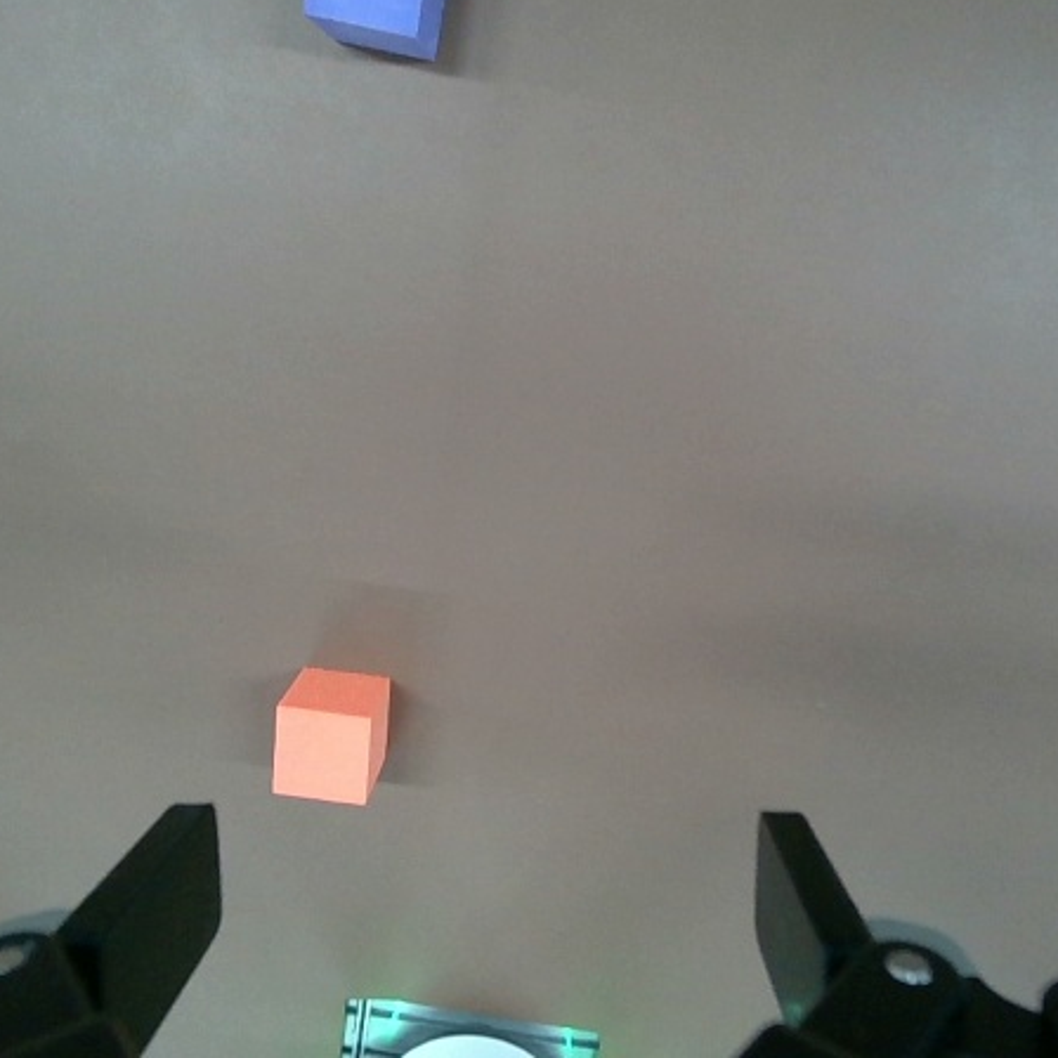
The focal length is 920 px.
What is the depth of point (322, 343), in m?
0.57
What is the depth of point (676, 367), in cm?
56.7
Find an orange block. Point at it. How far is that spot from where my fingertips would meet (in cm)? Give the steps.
Where the fingertips would meet: at (496, 827), depth ≈ 16.4 cm
Orange block: at (331, 714), depth ≈ 57.0 cm
Forward = object depth - fingertip depth = 57.0 - 16.4 = 40.6 cm
Right of the fingertips ≈ -12.9 cm
Down from the fingertips ≈ 7.7 cm
Total distance = sqrt(forward^2 + right^2 + down^2) = sqrt(40.6^2 + (-12.9)^2 + 7.7^2) = 43.3 cm
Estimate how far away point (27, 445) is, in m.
0.59
